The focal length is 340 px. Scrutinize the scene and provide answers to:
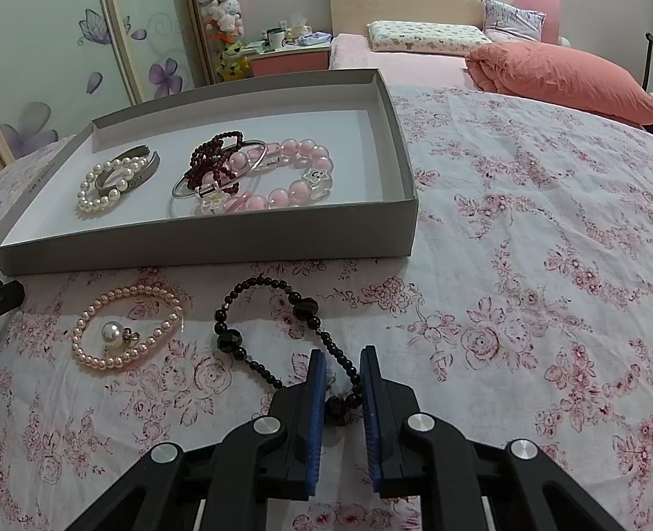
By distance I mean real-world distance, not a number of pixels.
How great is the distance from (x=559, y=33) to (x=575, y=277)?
253.6cm

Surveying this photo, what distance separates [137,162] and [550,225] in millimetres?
302

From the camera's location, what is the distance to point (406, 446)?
71 mm

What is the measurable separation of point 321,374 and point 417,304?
0.061 meters

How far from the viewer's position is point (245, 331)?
5.63 inches

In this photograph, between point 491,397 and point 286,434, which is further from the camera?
point 491,397

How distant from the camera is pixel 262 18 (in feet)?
5.542

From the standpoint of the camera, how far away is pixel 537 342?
0.405ft

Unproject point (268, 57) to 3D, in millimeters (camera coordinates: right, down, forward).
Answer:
(-341, -1171, 1621)

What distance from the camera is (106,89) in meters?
1.093

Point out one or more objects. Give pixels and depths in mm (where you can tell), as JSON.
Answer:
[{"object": "black bead bracelet", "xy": [289, 324]}, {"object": "salmon duvet", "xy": [556, 69], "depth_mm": 767}, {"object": "pink floral cloth", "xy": [562, 303], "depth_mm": 134}, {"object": "small pink pearl bracelet", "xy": [128, 328]}, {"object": "grey shallow box", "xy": [202, 248], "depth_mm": 158}]

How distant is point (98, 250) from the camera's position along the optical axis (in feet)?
0.525

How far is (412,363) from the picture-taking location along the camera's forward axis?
0.126 meters

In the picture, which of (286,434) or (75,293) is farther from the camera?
(75,293)

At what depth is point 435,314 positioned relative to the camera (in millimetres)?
140

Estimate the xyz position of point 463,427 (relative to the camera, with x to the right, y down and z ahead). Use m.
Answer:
(0.050, 0.059, 0.106)

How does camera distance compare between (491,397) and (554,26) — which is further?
(554,26)

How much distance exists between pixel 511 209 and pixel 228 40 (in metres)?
2.130
